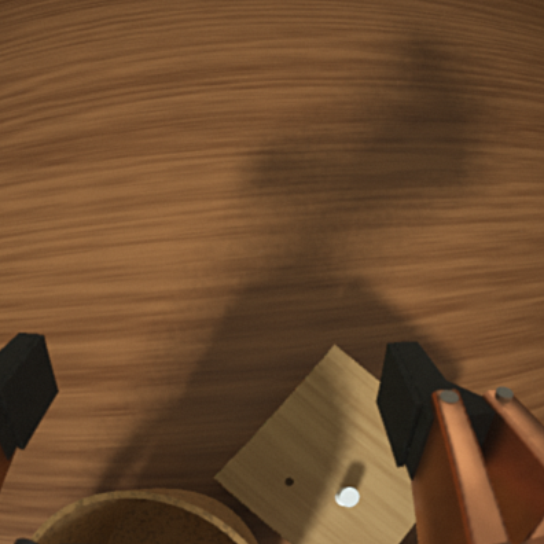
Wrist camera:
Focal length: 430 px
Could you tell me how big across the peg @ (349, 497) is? 1 centimeter
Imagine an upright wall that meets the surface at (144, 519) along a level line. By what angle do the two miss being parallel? 90°
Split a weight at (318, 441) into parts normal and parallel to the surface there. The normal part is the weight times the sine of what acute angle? 90°
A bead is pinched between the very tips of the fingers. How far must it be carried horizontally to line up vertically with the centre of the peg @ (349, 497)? 7 centimeters
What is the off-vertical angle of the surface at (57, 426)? 90°
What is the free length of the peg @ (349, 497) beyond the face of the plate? 1 centimeter
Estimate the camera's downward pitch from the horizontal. 63°
